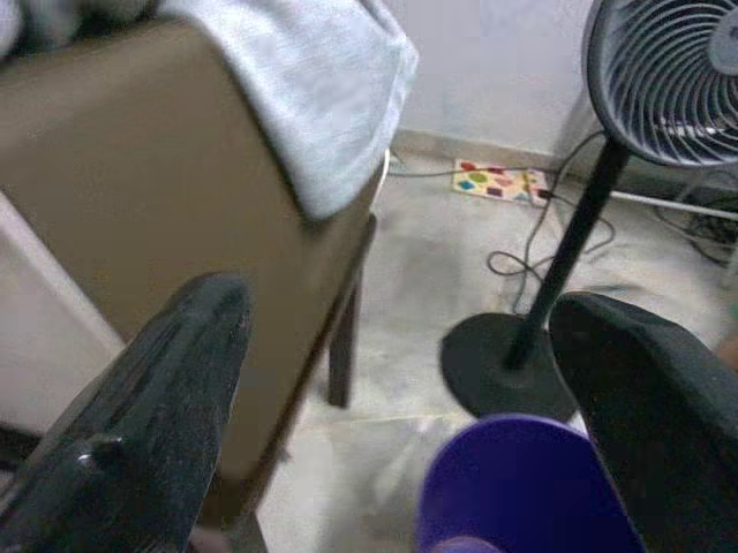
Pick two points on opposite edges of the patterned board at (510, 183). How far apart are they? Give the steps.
Actual span ≈ 28.4 cm
Endpoints: (455, 173), (547, 190)
Span in the image = √((547 - 455)² + (190 - 173)²) = 94 px
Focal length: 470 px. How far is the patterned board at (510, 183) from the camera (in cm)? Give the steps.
Distance = focal length × actual span / span in the image = 470 × 28.4 / 94 = 142.0 cm
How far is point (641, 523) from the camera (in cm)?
7.2
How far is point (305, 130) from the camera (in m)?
0.248
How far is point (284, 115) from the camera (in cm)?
23.6
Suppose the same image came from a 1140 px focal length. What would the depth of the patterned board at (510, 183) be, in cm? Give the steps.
Distance = focal length × actual span / span in the image = 1140 × 28.4 / 94 = 344.4 cm
